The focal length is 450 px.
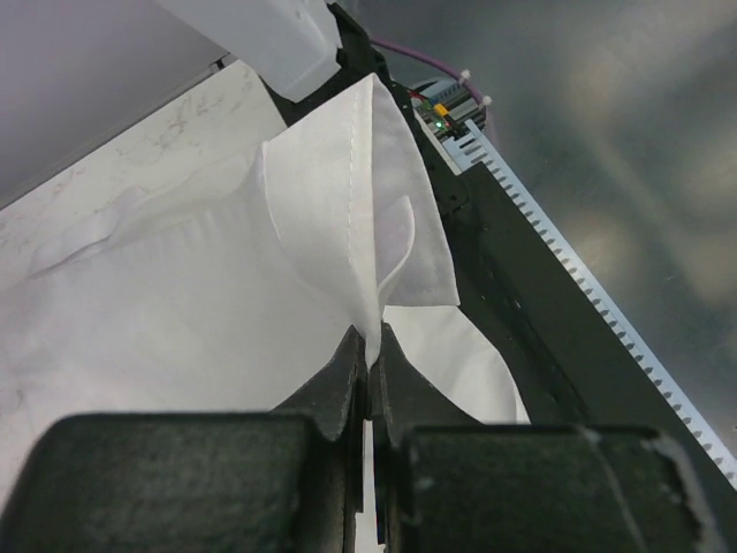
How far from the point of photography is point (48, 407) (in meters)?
0.471

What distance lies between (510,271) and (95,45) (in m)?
0.550

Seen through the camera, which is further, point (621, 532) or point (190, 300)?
point (190, 300)

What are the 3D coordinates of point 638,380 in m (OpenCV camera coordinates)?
(0.209, 0.081, 0.355)

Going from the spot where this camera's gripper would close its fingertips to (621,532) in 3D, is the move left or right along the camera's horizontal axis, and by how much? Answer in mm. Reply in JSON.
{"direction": "right", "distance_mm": 17}

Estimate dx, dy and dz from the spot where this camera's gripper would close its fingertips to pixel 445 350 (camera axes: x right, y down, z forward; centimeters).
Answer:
(6.2, 4.4, 23.8)

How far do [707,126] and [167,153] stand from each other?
566mm

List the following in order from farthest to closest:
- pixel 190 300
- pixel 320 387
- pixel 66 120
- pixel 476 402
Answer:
pixel 66 120 > pixel 190 300 > pixel 476 402 > pixel 320 387

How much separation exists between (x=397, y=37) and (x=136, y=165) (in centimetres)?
34.7

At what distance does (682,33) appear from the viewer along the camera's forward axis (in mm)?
431

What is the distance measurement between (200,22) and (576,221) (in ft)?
1.091

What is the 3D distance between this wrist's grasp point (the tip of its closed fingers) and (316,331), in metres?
0.288

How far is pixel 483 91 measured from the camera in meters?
0.465

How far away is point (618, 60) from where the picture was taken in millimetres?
438

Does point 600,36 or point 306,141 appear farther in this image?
point 600,36

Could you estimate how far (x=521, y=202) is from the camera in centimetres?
42.0

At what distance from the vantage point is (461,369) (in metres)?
0.374

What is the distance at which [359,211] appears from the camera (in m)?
0.118

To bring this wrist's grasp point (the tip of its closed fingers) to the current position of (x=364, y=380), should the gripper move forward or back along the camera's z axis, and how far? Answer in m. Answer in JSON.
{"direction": "back", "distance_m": 0.051}

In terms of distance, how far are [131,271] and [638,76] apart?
1.829 feet

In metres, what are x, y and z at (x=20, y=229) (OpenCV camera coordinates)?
(-0.446, -0.061, 0.561)

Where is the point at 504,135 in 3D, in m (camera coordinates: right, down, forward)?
(0.128, -0.141, 0.445)

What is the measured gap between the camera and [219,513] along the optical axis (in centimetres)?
2.9

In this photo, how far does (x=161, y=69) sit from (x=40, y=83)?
5.50 inches

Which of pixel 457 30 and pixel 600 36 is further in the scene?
pixel 457 30

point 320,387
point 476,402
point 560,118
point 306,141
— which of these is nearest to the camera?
point 320,387

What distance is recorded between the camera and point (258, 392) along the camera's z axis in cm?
42.5
